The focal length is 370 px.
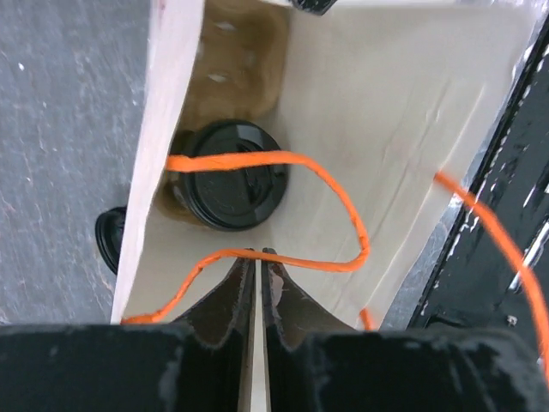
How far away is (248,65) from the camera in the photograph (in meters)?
0.24

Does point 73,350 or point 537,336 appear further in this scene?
point 537,336

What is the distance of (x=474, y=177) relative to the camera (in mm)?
344

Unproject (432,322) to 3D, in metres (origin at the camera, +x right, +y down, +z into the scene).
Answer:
(0.168, 0.124, 0.398)

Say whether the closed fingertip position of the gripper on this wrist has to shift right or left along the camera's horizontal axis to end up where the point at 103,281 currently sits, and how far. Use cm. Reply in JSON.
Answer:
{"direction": "left", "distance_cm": 25.0}

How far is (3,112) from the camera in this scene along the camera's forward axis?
1.660ft

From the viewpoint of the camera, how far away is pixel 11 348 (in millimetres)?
32

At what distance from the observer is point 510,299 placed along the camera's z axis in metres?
0.36

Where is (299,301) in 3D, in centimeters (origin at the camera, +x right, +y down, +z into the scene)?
(0.6, 2.3, 9.0)

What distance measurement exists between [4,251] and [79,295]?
16.1 centimetres

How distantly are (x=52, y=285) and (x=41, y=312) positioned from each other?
0.247ft

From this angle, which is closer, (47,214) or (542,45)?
(542,45)

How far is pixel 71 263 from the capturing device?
558 millimetres

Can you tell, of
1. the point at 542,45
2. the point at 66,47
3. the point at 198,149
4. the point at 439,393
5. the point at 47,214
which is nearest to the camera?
the point at 439,393

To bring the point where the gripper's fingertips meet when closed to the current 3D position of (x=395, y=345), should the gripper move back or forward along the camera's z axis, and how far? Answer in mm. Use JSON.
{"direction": "back", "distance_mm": 116}

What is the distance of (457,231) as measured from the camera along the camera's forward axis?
0.36 metres

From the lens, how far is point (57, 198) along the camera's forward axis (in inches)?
20.61

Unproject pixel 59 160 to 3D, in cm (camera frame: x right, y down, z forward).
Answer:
(-29.7, -6.2, 49.9)

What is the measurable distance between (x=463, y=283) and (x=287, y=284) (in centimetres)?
33.5

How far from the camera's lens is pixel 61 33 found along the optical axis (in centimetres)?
43.4

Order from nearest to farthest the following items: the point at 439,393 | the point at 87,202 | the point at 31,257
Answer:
the point at 439,393
the point at 87,202
the point at 31,257

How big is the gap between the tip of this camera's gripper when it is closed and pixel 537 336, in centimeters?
35.4

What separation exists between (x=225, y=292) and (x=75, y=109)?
0.46 metres

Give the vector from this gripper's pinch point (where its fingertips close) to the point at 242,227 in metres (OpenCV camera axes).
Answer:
(-0.013, -0.006, 0.081)

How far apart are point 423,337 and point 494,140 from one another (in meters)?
0.35

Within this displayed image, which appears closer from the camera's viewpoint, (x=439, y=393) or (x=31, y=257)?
(x=439, y=393)

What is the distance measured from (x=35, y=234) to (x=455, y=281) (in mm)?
588
